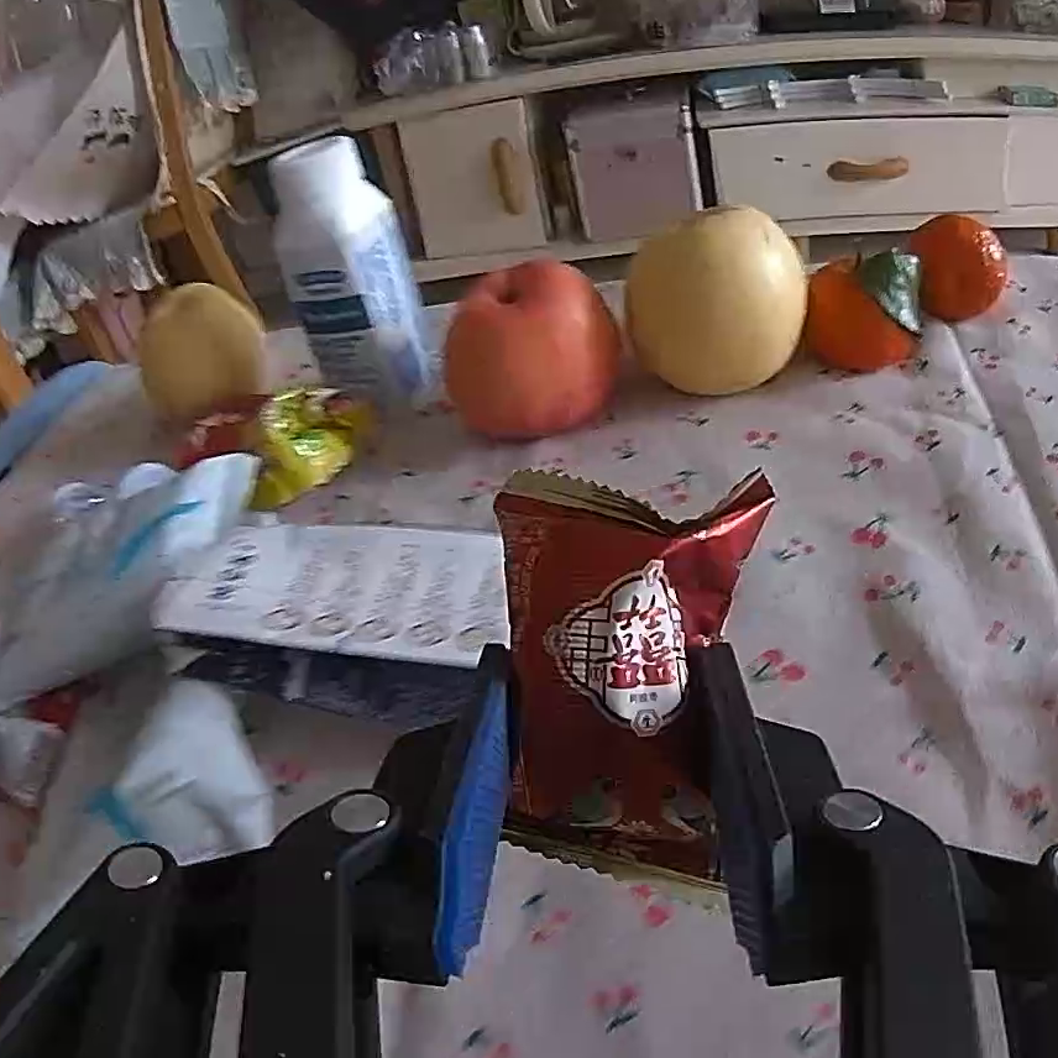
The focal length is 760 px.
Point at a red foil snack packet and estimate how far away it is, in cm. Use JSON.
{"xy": [618, 660], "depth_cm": 10.6}
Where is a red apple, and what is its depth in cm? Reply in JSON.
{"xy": [532, 363], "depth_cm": 29.2}
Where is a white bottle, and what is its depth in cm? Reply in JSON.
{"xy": [346, 277], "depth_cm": 31.1}
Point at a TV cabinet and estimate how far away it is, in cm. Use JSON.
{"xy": [859, 153], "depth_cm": 117.7}
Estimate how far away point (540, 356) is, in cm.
29.1
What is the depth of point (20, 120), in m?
0.950
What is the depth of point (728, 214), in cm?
29.3
